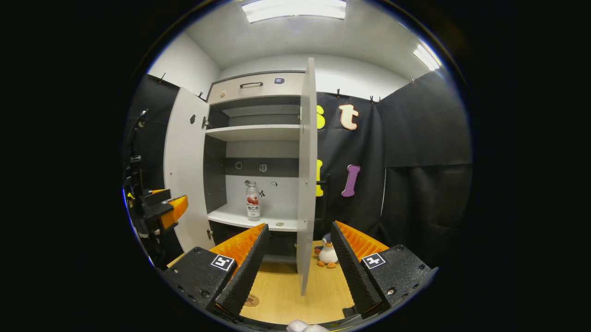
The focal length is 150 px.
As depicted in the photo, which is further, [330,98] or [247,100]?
[330,98]

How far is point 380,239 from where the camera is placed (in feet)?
3.484

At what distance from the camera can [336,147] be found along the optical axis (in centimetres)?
104.9

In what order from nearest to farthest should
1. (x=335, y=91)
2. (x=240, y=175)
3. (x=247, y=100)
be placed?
(x=247, y=100)
(x=240, y=175)
(x=335, y=91)

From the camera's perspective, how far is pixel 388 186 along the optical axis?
1.072 m

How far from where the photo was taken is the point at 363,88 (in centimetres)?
111.5

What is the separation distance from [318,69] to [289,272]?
1880mm

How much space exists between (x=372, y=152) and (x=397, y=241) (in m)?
0.933

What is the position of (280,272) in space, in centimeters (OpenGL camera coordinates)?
(-7.9, -61.2, -56.9)

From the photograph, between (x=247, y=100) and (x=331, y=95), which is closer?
(x=247, y=100)

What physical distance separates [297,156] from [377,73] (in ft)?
5.537

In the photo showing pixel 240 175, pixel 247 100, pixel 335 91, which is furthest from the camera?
pixel 335 91

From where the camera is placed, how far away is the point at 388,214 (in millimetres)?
1044

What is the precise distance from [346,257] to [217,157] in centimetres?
80.4

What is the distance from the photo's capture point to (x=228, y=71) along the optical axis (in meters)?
1.435

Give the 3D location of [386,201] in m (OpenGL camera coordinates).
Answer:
(0.816, -0.334, -1.092)

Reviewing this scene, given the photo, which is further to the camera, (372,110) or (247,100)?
(372,110)

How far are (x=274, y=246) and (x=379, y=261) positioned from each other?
751mm

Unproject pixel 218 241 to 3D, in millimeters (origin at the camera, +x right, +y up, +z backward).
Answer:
(-434, -459, -629)

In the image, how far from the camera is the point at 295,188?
77.7cm

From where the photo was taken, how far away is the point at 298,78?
0.505 meters

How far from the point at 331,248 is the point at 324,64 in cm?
187.1

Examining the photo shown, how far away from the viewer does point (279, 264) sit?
0.641 metres
